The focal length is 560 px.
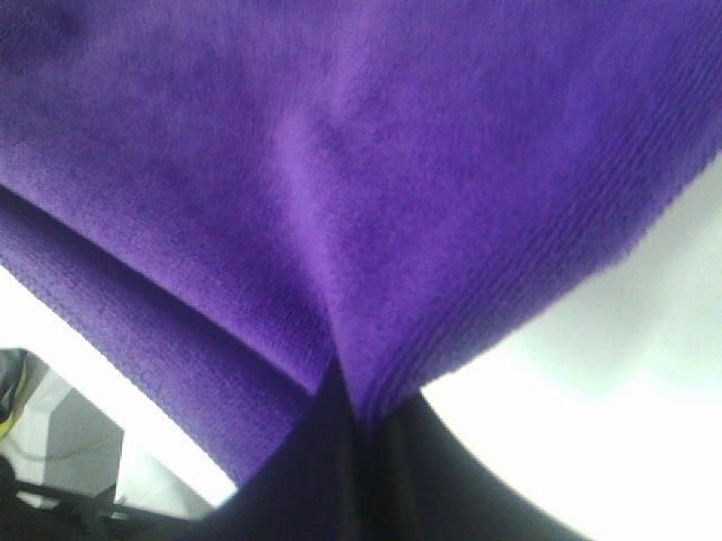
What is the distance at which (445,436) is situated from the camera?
0.279 feet

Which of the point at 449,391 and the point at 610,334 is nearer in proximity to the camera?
the point at 610,334

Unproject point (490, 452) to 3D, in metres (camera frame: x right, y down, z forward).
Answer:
(0.048, 0.075, 0.212)

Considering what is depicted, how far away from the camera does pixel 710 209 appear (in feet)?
0.504

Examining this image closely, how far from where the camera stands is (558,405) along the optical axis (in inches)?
7.57

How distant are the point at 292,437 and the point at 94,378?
0.313 metres

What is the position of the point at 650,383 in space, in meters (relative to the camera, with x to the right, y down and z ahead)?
(0.088, 0.040, 0.174)

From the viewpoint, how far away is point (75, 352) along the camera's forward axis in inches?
14.11

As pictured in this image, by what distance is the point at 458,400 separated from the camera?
21.3cm

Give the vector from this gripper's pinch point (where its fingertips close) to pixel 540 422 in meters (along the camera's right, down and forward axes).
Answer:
(0.062, 0.028, 0.077)

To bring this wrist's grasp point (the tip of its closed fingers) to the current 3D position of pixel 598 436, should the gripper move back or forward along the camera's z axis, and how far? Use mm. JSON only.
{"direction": "forward", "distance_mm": 67}

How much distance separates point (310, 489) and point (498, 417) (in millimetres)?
150

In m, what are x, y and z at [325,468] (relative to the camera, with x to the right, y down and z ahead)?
(-0.005, 0.029, 0.076)

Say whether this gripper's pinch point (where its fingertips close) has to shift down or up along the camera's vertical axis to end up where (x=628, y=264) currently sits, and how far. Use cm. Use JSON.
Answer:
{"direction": "up", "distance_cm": 2.7}

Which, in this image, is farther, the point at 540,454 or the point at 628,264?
the point at 540,454

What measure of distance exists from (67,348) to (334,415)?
330 millimetres

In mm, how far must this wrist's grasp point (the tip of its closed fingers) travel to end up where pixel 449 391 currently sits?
102

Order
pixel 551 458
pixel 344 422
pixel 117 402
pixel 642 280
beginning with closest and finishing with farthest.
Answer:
pixel 344 422 < pixel 642 280 < pixel 551 458 < pixel 117 402

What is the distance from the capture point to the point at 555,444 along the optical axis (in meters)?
0.197

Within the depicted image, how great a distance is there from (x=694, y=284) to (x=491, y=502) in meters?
0.123

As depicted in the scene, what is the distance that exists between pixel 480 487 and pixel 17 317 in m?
0.408

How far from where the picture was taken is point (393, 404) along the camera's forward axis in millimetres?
94

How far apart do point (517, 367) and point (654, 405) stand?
0.140 feet

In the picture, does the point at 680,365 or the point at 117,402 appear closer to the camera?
the point at 680,365

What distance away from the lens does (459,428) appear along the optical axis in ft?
0.707

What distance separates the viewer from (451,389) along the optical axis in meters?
0.213

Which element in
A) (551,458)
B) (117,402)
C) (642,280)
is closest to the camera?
(642,280)
